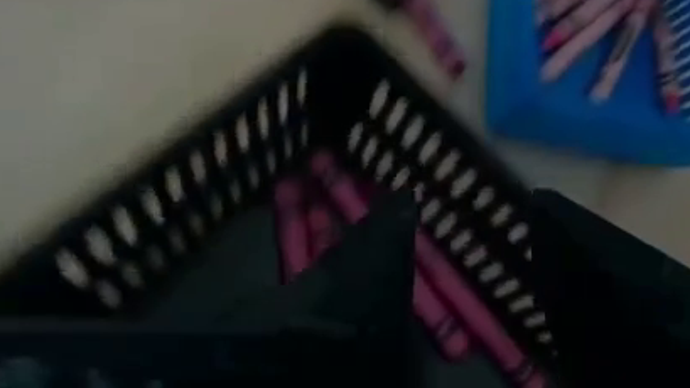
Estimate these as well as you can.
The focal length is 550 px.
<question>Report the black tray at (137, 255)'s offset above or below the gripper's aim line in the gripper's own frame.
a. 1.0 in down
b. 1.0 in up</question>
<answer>a</answer>
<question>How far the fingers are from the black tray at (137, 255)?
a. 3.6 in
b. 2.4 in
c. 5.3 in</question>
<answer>a</answer>
